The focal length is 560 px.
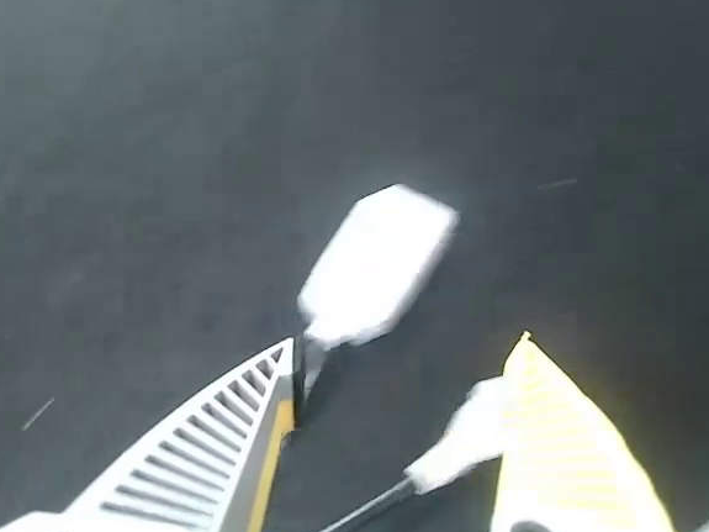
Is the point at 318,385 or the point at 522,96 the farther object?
the point at 522,96

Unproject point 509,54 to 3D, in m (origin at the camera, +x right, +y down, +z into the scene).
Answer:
(0.072, -0.098, 0.265)

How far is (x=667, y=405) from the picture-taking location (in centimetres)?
19.5

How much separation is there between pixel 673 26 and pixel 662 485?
0.664 feet

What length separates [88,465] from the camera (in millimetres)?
198

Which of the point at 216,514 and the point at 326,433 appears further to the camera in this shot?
the point at 326,433

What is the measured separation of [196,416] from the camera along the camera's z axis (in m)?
0.10

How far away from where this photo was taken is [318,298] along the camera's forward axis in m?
0.20

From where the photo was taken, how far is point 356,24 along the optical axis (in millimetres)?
281

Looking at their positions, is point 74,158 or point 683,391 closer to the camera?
point 683,391

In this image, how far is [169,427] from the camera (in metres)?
0.10

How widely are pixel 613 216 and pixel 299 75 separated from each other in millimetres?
154

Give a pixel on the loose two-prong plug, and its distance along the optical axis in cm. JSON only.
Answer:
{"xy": [464, 437], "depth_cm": 19.0}

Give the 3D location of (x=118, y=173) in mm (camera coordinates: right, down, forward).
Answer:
(-108, -42, 254)

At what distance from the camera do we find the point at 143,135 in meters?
0.26

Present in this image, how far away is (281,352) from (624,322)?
14.4 centimetres

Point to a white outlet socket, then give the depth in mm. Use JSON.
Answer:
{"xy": [377, 264], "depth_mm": 205}

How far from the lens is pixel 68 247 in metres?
0.24

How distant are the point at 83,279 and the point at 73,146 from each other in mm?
73
